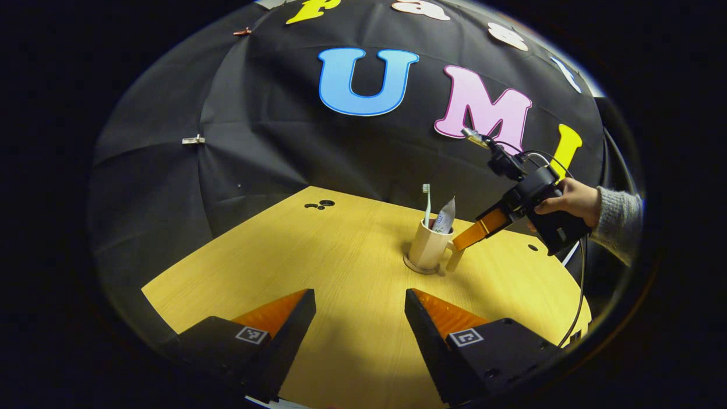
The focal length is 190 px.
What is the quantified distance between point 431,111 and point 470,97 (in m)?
0.158

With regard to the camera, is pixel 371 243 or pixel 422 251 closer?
pixel 422 251

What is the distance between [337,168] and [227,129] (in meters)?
0.482

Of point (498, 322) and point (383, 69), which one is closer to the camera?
point (498, 322)

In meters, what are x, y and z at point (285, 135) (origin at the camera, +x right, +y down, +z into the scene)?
(-0.292, -0.296, 0.612)

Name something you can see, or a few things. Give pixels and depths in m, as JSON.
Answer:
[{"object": "coaster", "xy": [420, 270], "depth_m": 0.364}]

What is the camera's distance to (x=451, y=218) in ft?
1.164

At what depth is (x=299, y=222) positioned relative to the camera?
18.95 inches

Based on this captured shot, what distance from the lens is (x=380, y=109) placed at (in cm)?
52.1

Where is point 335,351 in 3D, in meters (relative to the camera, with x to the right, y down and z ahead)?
(-0.036, 0.213, 0.167)

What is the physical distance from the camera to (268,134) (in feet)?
1.973

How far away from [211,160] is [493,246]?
107.8cm

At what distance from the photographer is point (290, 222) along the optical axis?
0.469m

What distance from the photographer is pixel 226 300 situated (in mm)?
193

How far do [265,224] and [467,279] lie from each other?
1.691 feet

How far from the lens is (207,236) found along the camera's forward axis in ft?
1.666

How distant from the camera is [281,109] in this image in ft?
1.826

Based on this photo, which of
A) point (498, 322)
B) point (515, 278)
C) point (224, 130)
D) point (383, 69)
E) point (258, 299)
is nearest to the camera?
point (498, 322)
